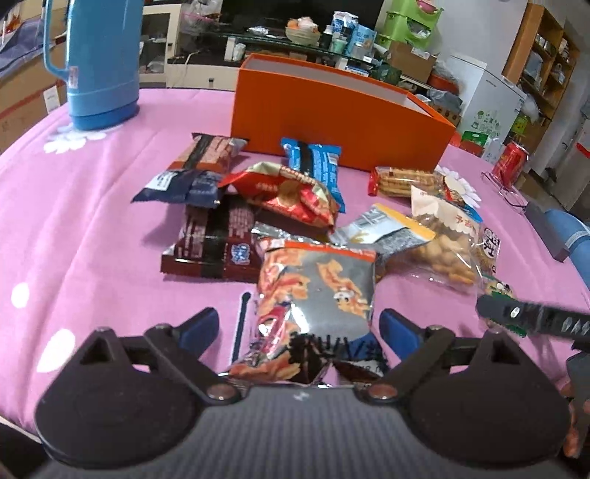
<question>Checking: how far is point [316, 269] from my camera right now? (in centimetres) Leave out the unit.</question>
<answer>14</answer>
<question>Let me check the distance from point [145, 86] to point [357, 139]. (in centimetres) Leave out the unit.</question>
<answer>166</answer>
<question>Depth of point [145, 86] from the viewer? (in centimetres) Leave out the unit.</question>
<answer>129</answer>
<question>Depth of point [309, 128] from the viewer? (in centimetres) Leave out the unit.</question>
<answer>30</answer>
<question>How far into the scene is point [341, 23], counting from the camera? (in centimetres) Leave out the unit.</question>
<answer>129</answer>
<question>What's the z-distance of point [396, 41] from the camera? (in centimetres) Leave out the unit.</question>
<answer>139</answer>
